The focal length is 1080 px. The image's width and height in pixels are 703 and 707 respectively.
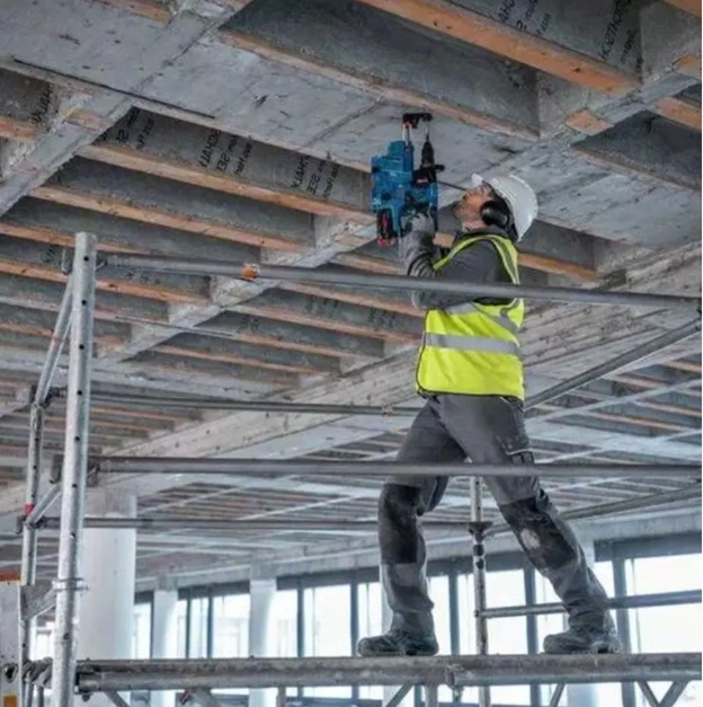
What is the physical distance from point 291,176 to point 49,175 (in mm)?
879

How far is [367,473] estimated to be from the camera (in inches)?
110

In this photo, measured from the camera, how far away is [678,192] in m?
4.16

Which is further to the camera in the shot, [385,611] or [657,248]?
[385,611]

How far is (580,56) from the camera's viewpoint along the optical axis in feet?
10.2

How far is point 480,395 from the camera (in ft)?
10.5

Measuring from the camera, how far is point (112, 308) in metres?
5.29

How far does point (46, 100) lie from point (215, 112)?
0.57m

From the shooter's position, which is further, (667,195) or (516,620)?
(516,620)

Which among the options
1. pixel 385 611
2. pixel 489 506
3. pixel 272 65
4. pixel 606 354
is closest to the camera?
pixel 272 65

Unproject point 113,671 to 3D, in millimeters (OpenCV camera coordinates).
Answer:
(-536, 715, 2432)

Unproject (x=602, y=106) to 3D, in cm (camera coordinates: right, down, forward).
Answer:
(79, -77, 339)

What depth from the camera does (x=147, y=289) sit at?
16.5 feet

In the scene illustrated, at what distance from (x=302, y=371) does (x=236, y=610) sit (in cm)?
1549

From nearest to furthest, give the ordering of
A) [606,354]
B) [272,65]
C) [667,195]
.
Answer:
[272,65] < [667,195] < [606,354]

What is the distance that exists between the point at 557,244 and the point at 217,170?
67.4 inches

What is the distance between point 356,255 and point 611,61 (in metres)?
1.77

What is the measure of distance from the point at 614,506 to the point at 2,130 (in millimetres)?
3015

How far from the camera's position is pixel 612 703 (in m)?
13.2

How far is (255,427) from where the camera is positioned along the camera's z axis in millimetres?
7328

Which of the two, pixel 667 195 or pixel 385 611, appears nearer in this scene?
pixel 667 195

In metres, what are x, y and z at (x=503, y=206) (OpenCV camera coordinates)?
(0.48, -0.46, 3.42)

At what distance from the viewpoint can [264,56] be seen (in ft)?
10.2
